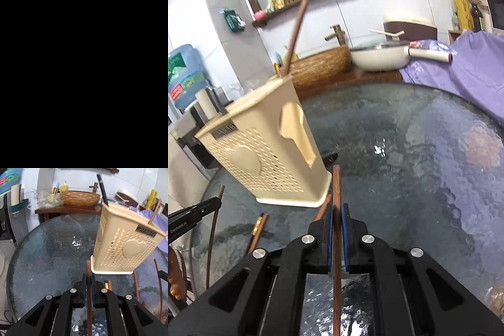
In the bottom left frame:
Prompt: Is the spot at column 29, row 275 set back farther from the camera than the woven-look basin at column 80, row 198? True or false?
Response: false

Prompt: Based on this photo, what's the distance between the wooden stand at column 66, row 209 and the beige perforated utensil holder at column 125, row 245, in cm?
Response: about 60.2 centimeters

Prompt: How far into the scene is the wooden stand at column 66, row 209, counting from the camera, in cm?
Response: about 57.3 centimeters

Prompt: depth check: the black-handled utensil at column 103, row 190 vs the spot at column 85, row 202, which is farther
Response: the spot at column 85, row 202

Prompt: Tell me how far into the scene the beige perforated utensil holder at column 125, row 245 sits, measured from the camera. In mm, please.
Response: about 126 millimeters

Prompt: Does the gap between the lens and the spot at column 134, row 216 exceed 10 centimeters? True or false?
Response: true

